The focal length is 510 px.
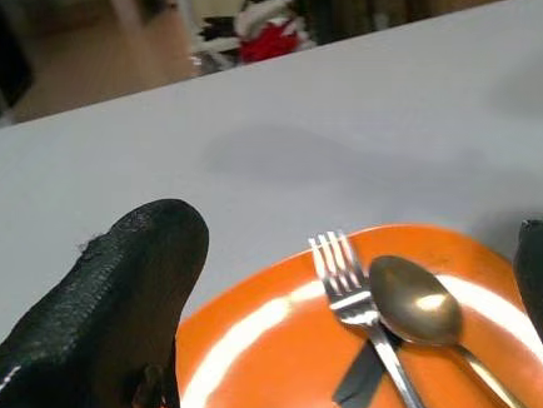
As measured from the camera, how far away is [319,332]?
260 mm

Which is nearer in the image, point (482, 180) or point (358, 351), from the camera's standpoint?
point (358, 351)

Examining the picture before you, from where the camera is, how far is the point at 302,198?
1.231 feet

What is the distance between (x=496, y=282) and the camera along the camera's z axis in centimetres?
24.8

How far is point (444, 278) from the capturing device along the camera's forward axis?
261 millimetres

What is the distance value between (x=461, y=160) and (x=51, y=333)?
13.78 inches

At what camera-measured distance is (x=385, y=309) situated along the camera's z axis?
24.1cm

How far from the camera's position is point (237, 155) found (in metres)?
0.457

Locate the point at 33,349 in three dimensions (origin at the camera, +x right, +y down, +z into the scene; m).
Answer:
(-0.027, 0.017, 0.061)

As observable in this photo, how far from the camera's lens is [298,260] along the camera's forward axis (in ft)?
0.971

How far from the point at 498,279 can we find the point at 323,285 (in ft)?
0.297

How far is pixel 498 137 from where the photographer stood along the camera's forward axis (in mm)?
383

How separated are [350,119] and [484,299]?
255mm

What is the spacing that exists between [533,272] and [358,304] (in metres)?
0.168

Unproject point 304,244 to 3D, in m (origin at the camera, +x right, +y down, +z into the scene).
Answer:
(0.022, 0.026, 0.330)

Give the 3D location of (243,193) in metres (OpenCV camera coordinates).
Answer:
(-0.021, -0.008, 0.402)

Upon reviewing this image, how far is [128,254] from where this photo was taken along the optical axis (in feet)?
0.251

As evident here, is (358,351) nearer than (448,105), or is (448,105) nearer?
(358,351)

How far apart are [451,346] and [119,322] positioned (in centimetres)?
19.5

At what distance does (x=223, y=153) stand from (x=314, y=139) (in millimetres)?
84

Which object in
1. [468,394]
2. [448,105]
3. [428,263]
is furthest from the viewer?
[448,105]

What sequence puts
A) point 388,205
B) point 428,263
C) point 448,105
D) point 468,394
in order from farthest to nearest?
1. point 448,105
2. point 388,205
3. point 428,263
4. point 468,394
